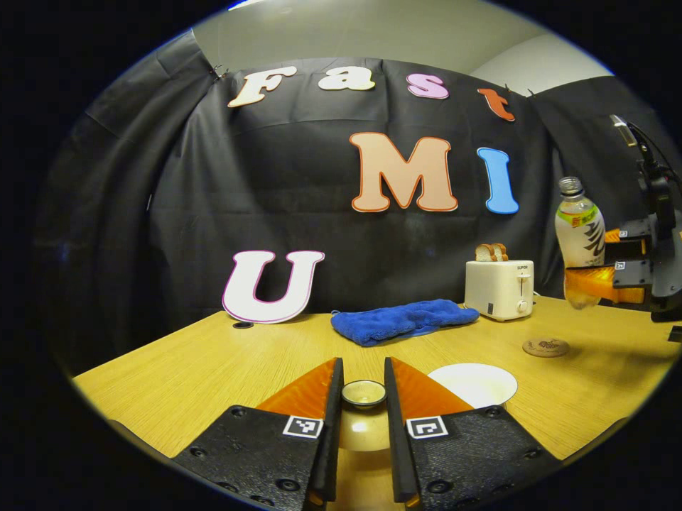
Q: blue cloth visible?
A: yep
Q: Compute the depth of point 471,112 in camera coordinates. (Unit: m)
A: 0.651
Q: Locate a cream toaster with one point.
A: 499,288
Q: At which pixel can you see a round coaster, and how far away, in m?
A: 545,347, 0.232 meters
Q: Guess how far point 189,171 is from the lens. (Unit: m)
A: 0.636
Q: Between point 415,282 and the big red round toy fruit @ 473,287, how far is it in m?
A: no big red round toy fruit visible
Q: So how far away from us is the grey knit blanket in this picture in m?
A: not in this picture
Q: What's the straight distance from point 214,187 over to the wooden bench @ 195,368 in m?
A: 0.638
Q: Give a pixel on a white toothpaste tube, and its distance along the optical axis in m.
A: white toothpaste tube not visible
